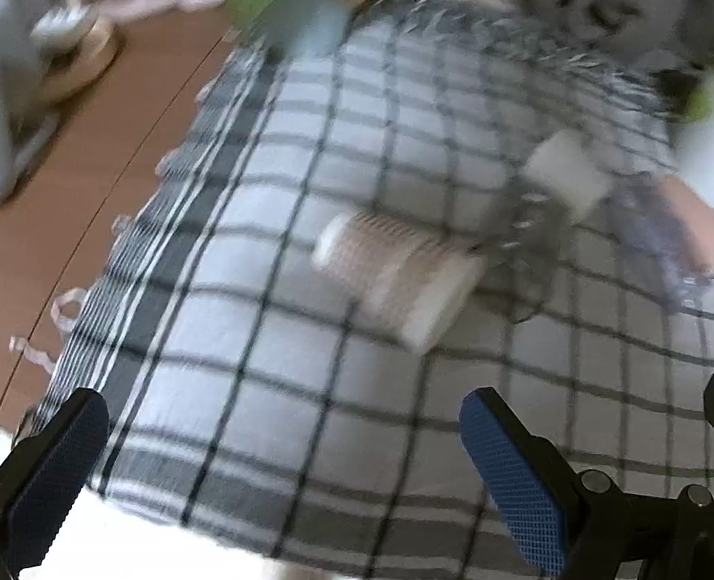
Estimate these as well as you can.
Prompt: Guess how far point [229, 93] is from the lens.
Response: 39.8 cm

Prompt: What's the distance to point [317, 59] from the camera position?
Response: 44.1 cm

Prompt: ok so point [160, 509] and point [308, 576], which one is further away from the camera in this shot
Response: point [308, 576]

